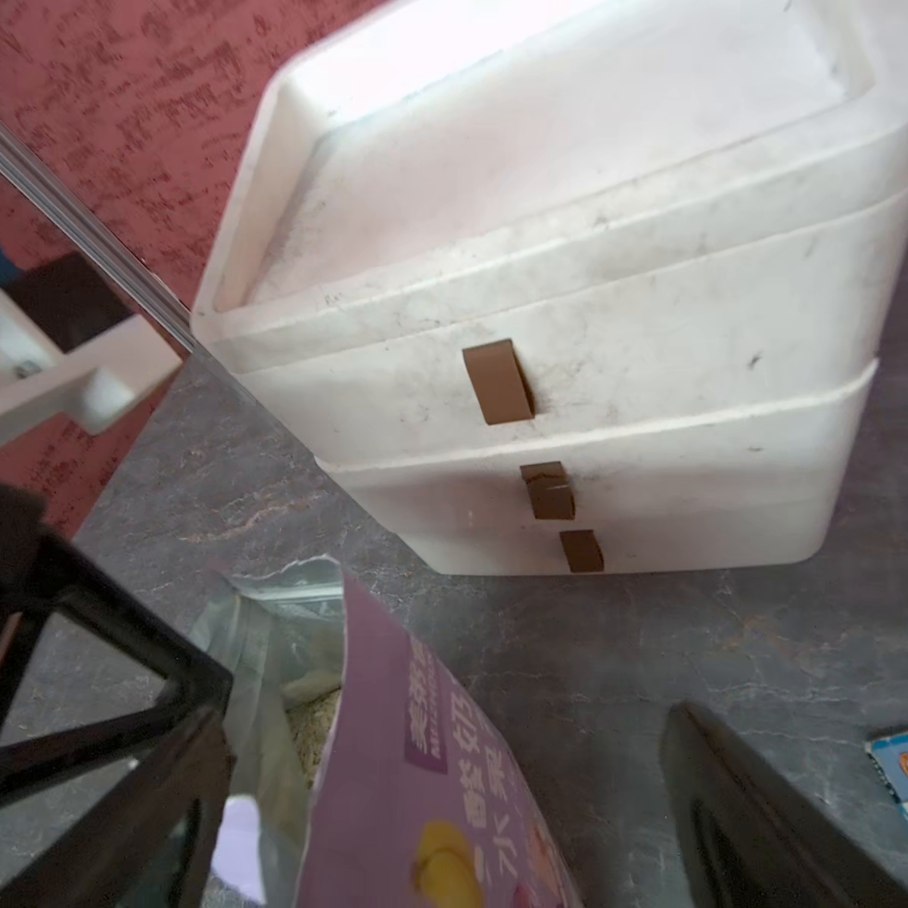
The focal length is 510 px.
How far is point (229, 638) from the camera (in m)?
0.186
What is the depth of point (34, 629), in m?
0.130
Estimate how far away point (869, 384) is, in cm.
19.4
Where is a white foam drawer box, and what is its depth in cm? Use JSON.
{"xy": [589, 313], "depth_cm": 17.7}
